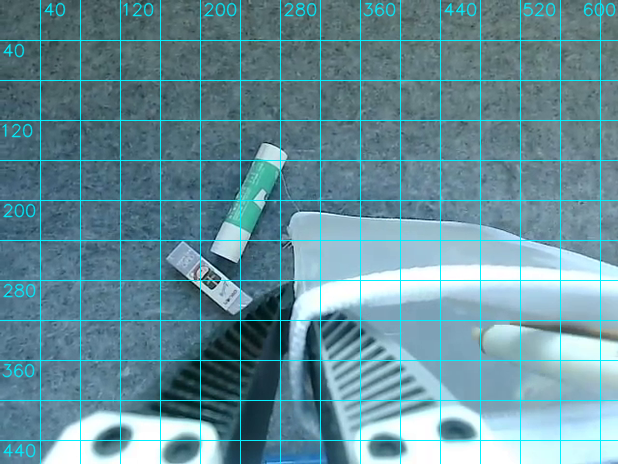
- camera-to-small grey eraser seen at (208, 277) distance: 27.3 centimeters
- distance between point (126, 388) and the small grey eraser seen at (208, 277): 8.4 centimeters
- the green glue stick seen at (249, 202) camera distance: 27.5 centimeters
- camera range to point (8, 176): 28.0 centimeters
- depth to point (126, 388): 27.0 centimeters
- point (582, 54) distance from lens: 32.2 centimeters
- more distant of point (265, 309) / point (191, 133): point (191, 133)
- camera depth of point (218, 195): 28.8 centimeters
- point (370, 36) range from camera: 30.9 centimeters
